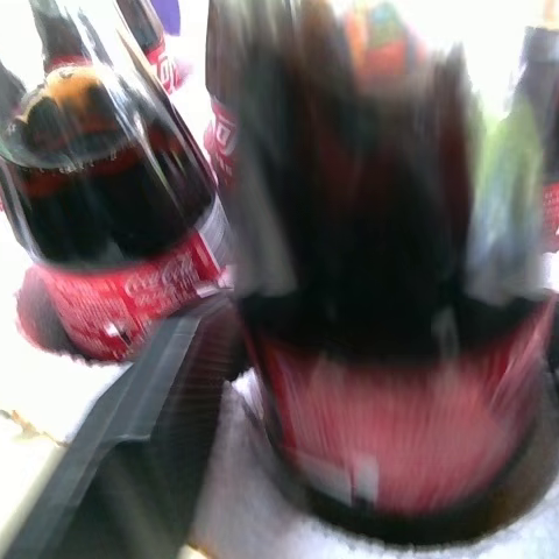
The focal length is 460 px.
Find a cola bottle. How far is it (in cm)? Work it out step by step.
Position in the image: (113, 206)
Edges: (3, 200), (173, 109)
Apparent span = sqrt((173 - 3)^2 + (200 - 109)^2) = 193 px
Actual span: about 4.1 cm
Depth = focal length * actual span / apparent span = 460 * 4.1 / 193 = 9.8 cm
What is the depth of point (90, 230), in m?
0.093
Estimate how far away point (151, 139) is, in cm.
9.5
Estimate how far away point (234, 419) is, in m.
0.086
